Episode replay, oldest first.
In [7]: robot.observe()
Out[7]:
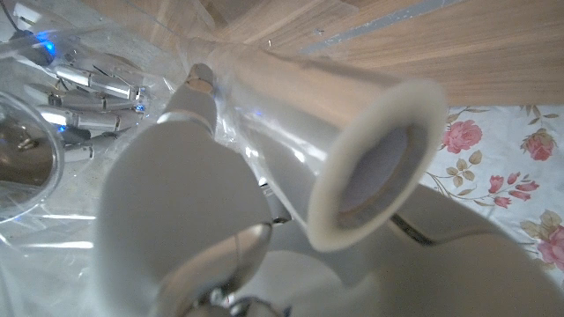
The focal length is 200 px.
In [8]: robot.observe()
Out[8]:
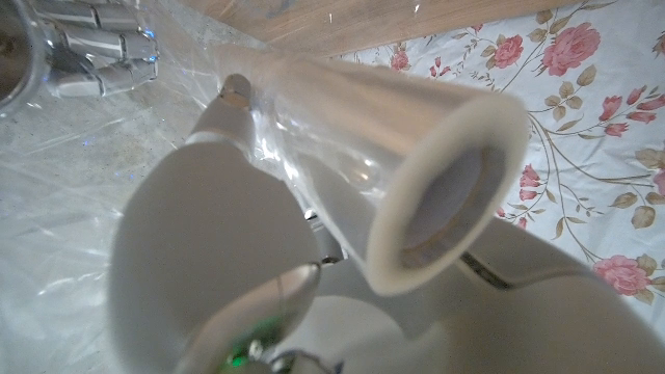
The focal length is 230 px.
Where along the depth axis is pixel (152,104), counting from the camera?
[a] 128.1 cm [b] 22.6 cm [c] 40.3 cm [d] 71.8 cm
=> [d] 71.8 cm
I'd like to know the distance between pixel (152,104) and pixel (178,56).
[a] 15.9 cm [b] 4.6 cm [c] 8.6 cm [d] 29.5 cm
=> [a] 15.9 cm
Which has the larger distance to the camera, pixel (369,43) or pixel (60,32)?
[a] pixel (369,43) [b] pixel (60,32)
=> [a] pixel (369,43)
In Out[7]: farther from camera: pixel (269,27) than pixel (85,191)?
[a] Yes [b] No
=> [b] No
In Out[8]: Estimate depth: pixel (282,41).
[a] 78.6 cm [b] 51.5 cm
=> [a] 78.6 cm
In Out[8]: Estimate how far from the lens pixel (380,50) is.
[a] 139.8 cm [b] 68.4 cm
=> [b] 68.4 cm
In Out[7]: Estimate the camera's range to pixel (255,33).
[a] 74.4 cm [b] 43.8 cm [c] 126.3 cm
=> [b] 43.8 cm
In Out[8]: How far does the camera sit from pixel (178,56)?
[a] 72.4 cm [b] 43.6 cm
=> [a] 72.4 cm
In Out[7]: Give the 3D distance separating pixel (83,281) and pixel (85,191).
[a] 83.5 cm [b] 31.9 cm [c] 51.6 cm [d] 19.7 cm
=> [b] 31.9 cm
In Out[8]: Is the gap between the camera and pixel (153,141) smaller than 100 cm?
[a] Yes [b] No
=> [a] Yes
